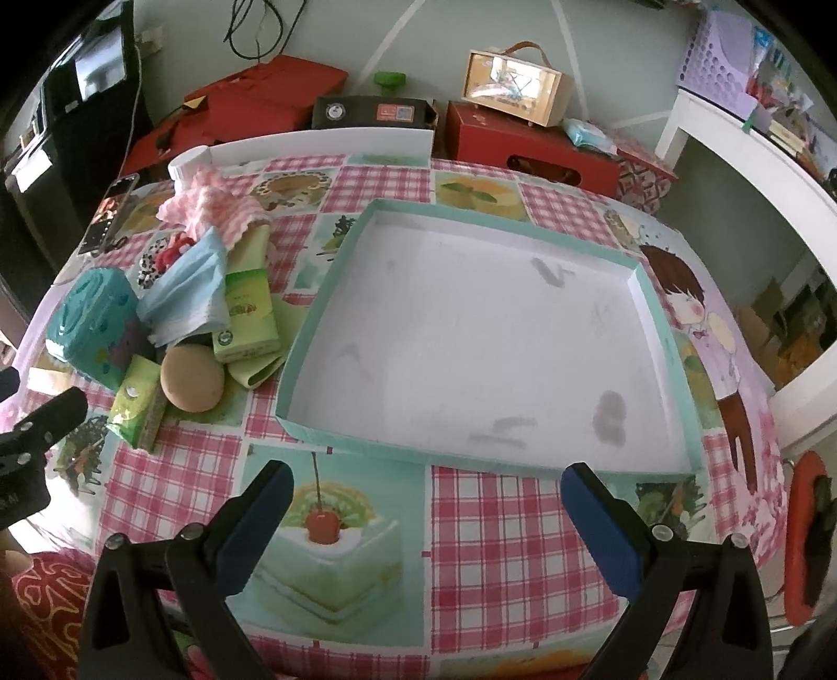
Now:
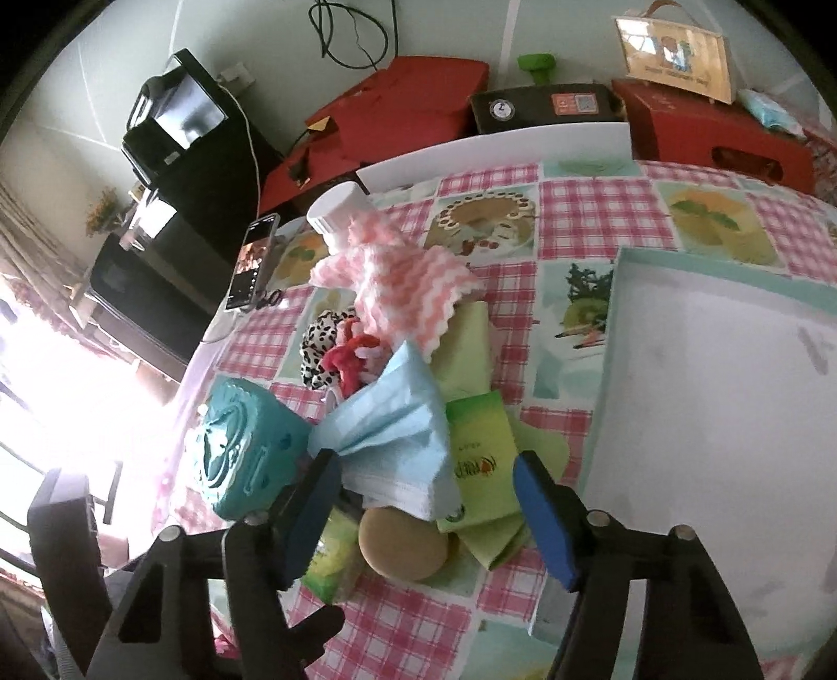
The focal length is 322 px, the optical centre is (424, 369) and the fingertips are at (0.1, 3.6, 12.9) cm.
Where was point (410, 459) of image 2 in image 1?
[201, 291]
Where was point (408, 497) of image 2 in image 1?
[196, 320]
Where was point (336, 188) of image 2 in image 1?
[192, 149]
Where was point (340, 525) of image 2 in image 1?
[147, 368]
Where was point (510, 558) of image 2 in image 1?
[266, 384]
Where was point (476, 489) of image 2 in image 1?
[241, 322]
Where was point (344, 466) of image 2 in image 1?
[157, 323]
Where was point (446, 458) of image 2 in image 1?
[222, 281]
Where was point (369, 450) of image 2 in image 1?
[176, 294]
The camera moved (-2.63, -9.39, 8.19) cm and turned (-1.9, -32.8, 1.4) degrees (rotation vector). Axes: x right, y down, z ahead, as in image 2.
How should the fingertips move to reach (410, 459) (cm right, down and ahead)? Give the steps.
Match in image 1: (201, 291)
Lens distortion: too large to triangulate
Depth by eye ~ 13.6 cm
Right of the camera = (x - centre x) * depth / focal length = (410 - 424) * 13.6 / 322 = -0.6 cm
Down from the camera = (y - centre y) * depth / focal length = (459 - 369) * 13.6 / 322 = 3.8 cm
From the fingertips = (right, down, depth) - fingertips = (-0.6, 3.8, 13.6) - (0.1, 3.6, 12.9) = (-0.7, 0.2, 0.7) cm
Is that point where the fingertips would close? maybe
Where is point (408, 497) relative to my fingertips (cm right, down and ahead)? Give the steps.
Match in image 1: (196, 320)
Lens distortion: too large to triangulate
Depth by eye ~ 13.5 cm
Right of the camera ~ -0.7 cm
Down from the camera ~ 5.7 cm
From the fingertips = (right, down, depth) - fingertips = (-0.7, 5.7, 13.5) - (0.1, 3.6, 12.9) = (-0.8, 2.1, 0.6) cm
Is that point where the fingertips would close? no
